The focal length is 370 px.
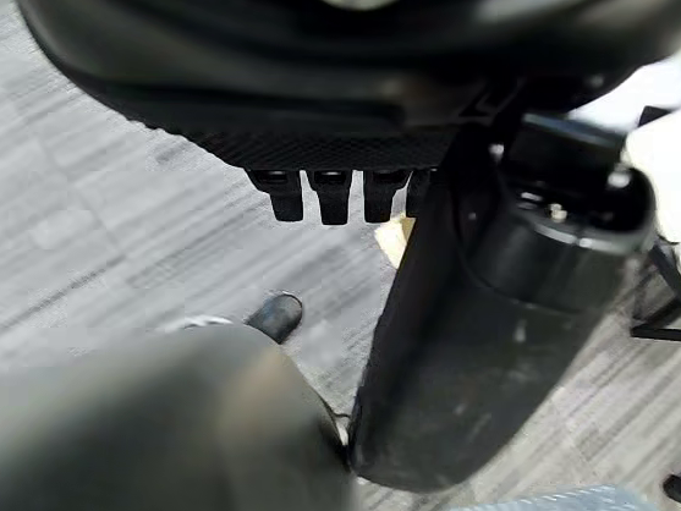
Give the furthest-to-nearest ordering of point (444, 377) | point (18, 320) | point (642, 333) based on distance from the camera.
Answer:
point (642, 333)
point (18, 320)
point (444, 377)

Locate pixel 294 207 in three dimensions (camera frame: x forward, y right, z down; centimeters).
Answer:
(15.2, -1.8, -1.9)

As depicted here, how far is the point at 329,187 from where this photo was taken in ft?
0.481

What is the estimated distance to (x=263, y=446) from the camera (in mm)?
80

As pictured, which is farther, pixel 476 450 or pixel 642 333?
pixel 642 333

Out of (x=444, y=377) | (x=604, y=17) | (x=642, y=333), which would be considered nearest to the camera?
(x=604, y=17)

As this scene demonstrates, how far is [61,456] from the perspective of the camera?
0.209 ft

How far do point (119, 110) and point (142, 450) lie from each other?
0.061 metres

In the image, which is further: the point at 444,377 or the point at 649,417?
the point at 649,417

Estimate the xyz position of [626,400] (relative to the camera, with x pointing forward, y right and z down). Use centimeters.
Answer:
(71.8, 59.4, 30.0)

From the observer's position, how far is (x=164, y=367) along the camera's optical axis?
97mm

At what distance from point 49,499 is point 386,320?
0.265ft

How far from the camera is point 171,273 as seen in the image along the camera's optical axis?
1.989 ft

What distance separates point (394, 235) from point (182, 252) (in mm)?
355

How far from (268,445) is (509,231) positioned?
69 millimetres

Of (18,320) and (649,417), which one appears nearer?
(18,320)

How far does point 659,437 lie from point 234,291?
91.9 centimetres

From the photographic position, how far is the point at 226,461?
74mm

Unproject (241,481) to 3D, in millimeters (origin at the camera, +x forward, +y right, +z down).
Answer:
(71, -20, 45)

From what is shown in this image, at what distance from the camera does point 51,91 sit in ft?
2.003

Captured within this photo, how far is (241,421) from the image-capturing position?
0.085m

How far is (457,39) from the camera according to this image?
4.0 centimetres

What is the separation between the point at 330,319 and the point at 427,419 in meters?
0.569
